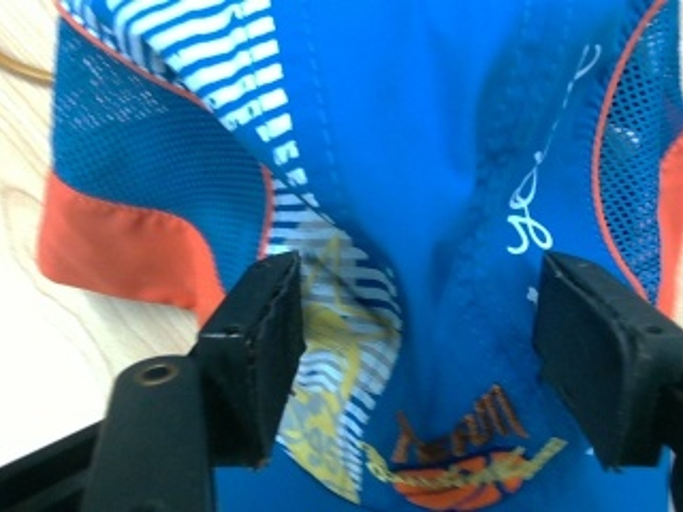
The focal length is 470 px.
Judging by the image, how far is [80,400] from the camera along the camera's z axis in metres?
0.172

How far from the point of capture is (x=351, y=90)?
0.077 meters

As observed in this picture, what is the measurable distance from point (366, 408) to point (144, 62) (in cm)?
8.8

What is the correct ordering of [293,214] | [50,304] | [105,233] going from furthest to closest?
1. [50,304]
2. [105,233]
3. [293,214]

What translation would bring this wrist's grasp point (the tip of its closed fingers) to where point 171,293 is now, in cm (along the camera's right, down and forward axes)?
(-7.5, 0.6, 4.8)

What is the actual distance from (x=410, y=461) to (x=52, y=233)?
0.389ft

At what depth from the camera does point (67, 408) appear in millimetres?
172

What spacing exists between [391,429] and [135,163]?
93 millimetres

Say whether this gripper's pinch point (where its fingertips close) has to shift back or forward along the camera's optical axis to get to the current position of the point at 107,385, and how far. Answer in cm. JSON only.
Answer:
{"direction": "forward", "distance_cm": 6.1}

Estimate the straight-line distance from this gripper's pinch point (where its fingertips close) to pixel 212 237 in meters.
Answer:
0.056

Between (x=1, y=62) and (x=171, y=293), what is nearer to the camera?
(x=171, y=293)

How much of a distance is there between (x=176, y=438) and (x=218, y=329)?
0.018 meters

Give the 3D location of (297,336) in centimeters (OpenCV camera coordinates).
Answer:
(-0.8, 1.6, 9.1)

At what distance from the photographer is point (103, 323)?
177 millimetres

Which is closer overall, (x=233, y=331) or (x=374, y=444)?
(x=233, y=331)

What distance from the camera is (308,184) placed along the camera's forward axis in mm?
81

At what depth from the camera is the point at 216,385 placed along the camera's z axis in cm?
7.0

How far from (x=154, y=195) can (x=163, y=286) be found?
0.122 feet

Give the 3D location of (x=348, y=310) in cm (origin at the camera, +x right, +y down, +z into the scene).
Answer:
(0.2, 1.1, 9.8)

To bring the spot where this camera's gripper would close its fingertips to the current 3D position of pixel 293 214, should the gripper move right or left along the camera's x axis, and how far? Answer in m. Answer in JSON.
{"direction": "left", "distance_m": 0.028}

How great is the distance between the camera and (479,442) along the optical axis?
9.5 cm

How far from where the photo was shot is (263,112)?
0.083m

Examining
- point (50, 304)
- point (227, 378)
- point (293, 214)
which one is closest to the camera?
point (227, 378)

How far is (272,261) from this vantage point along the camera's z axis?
0.300ft

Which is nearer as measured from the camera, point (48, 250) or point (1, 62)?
point (48, 250)

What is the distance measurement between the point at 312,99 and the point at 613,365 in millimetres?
63

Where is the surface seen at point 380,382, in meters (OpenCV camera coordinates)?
(0.009, 0.027, 0.099)
